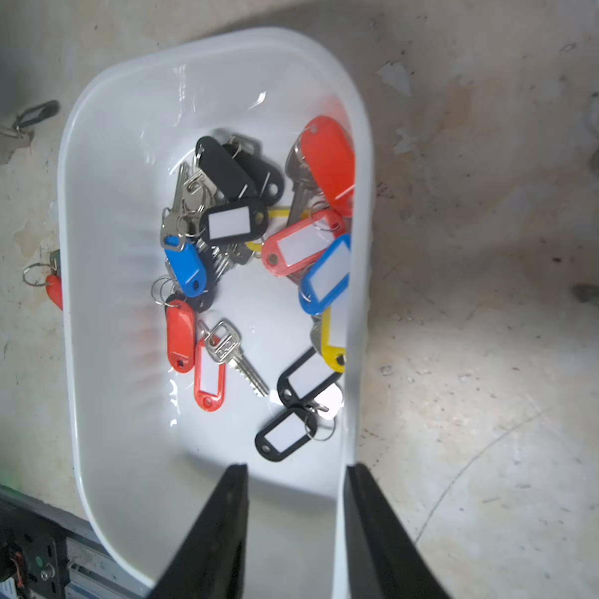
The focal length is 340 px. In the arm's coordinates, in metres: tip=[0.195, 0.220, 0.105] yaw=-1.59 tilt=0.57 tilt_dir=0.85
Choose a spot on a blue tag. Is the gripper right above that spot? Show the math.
Blue tag: at (186, 260)
Where the gripper would land: (361, 375)
Error right in the image: about -0.108 m
Error up in the image: about 0.058 m
Image right, in the arm's axes = (cos(yaw), sin(yaw)) = (cos(-1.59), sin(-1.59)) = (-0.019, -1.000)
Image up, in the arm's axes = (-sin(yaw), cos(yaw)) = (1.000, -0.019)
Move = error right * image right + error up * image up = -0.108 * (-0.019, -1.000) + 0.058 * (1.000, -0.019) = (0.060, 0.107) m
Target = tip + move = (0.195, 0.220) + (0.060, 0.107) = (0.255, 0.327) m
Length of the move = sqrt(0.060^2 + 0.107^2) = 0.123 m
Lined up (within 0.02 m)? 0.123 >= 0.02, so no
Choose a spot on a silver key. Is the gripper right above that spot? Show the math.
Silver key: at (226, 352)
Where the gripper would land: (361, 375)
Error right in the image: about -0.084 m
Error up in the image: about 0.003 m
Image right, in the arm's axes = (cos(yaw), sin(yaw)) = (cos(-1.59), sin(-1.59)) = (-0.019, -1.000)
Image up, in the arm's axes = (-sin(yaw), cos(yaw)) = (1.000, -0.019)
Move = error right * image right + error up * image up = -0.084 * (-0.019, -1.000) + 0.003 * (1.000, -0.019) = (0.005, 0.084) m
Target = tip + move = (0.195, 0.220) + (0.005, 0.084) = (0.200, 0.304) m
Length of the move = sqrt(0.005^2 + 0.084^2) = 0.084 m
Lined up (within 0.02 m)? 0.084 >= 0.02, so no
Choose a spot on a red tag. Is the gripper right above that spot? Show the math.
Red tag: at (179, 315)
Where the gripper would land: (361, 375)
Error right in the image: about -0.114 m
Error up in the image: about 0.025 m
Image right, in the arm's axes = (cos(yaw), sin(yaw)) = (cos(-1.59), sin(-1.59)) = (-0.019, -1.000)
Image up, in the arm's axes = (-sin(yaw), cos(yaw)) = (1.000, -0.019)
Move = error right * image right + error up * image up = -0.114 * (-0.019, -1.000) + 0.025 * (1.000, -0.019) = (0.027, 0.114) m
Target = tip + move = (0.195, 0.220) + (0.027, 0.114) = (0.222, 0.334) m
Length of the move = sqrt(0.027^2 + 0.114^2) = 0.117 m
Lined up (within 0.02 m)? 0.117 >= 0.02, so no
